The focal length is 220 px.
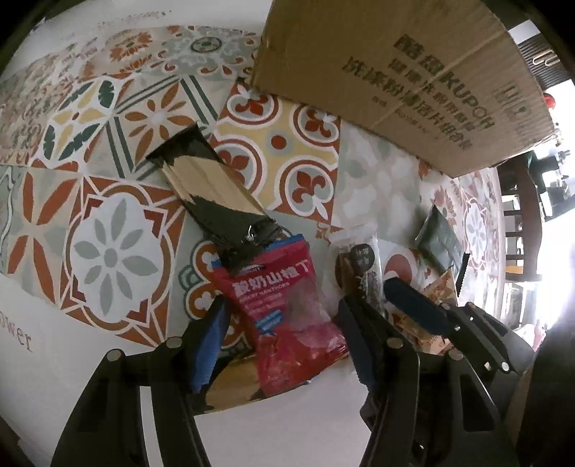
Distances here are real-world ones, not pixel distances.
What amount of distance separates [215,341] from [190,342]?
14 mm

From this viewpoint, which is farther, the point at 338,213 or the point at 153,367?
the point at 338,213

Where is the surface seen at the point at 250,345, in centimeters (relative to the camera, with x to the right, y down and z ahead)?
(-2.1, 6.1, 12.3)

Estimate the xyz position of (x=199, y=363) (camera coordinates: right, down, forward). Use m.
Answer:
(-0.032, 0.044, 0.070)

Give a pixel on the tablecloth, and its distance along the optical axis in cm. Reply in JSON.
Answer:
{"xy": [108, 252], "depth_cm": 10.3}

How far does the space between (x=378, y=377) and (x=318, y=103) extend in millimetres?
170

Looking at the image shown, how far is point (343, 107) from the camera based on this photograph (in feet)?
0.45

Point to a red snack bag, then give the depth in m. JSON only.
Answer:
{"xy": [288, 305], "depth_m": 0.110}

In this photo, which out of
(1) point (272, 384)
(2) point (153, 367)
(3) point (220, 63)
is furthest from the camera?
(3) point (220, 63)

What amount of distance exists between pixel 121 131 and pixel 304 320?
0.569 feet

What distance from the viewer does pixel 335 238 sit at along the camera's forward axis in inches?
5.65

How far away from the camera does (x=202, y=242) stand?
12.1 cm

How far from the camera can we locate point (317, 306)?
11.7 centimetres

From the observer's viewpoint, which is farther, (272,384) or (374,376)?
(272,384)

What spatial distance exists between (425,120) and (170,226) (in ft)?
0.63

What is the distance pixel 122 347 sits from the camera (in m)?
0.10

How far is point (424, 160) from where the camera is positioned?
177 millimetres

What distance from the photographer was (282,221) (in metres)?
0.14

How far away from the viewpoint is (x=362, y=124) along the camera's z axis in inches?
6.00
